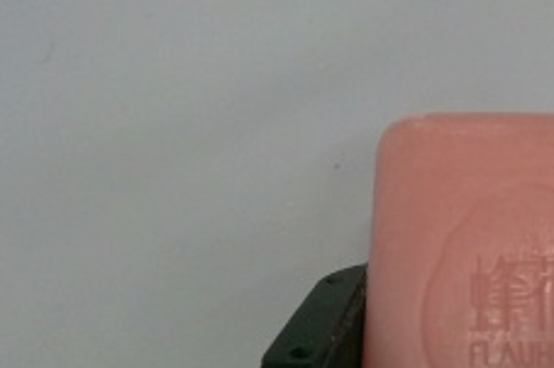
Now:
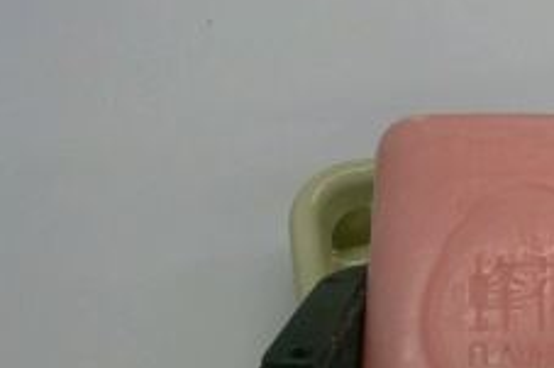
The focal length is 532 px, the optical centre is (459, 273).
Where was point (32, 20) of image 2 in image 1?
out of view
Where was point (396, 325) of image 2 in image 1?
moved
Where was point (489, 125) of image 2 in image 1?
moved
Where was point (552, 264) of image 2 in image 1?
moved
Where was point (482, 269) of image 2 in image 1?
moved
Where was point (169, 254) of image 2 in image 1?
out of view
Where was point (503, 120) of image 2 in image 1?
moved
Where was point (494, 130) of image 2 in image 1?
moved
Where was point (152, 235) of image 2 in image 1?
out of view
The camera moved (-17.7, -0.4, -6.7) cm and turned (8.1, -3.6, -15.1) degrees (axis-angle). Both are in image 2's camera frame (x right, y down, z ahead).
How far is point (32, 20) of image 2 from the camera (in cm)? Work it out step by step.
Match in image 1: out of view, so can't triangulate
Depth ≈ 22.0 cm
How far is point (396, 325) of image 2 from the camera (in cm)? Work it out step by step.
Match in image 1: it moved, so can't triangulate
Depth ≈ 8.0 cm
